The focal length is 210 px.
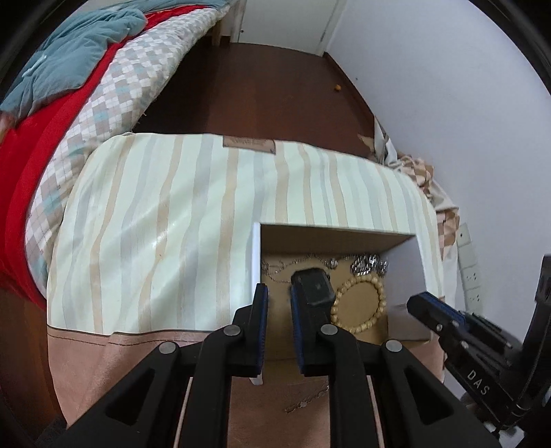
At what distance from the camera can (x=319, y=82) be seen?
1263mm

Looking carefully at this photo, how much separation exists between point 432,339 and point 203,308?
237mm

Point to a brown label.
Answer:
(250, 145)

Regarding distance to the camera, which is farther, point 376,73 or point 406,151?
point 376,73

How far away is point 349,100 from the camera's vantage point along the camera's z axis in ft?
4.123

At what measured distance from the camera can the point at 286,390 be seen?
0.173 meters

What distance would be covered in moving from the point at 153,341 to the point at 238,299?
97 mm

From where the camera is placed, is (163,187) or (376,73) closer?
(163,187)

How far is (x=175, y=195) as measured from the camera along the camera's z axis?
0.218 meters

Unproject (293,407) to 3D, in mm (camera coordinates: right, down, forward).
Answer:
(17, 182, 166)

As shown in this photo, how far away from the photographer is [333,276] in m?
0.230

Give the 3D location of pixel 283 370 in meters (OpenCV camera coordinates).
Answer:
(0.006, 0.118, 0.155)

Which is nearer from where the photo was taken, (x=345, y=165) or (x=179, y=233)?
(x=179, y=233)

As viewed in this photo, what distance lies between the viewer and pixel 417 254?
7.58 inches

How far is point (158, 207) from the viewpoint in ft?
0.682

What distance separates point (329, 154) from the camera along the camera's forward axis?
301 millimetres

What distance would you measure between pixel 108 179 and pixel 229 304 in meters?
0.221

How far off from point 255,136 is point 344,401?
3.225ft
